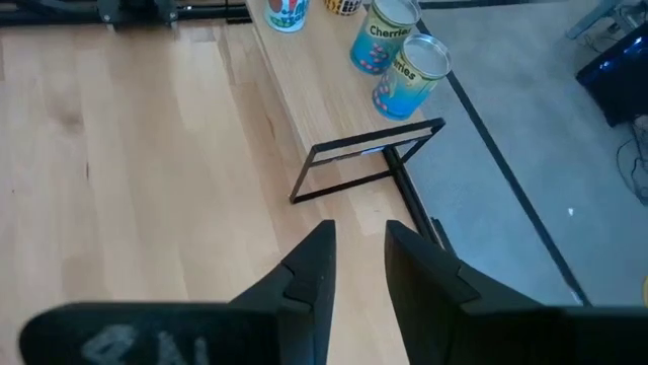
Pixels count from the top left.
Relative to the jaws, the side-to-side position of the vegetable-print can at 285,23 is 7 cm to the left.
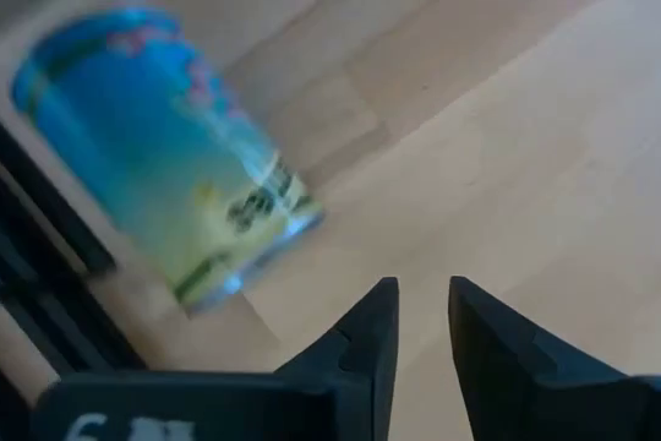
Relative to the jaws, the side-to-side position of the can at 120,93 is 10 cm to the left.
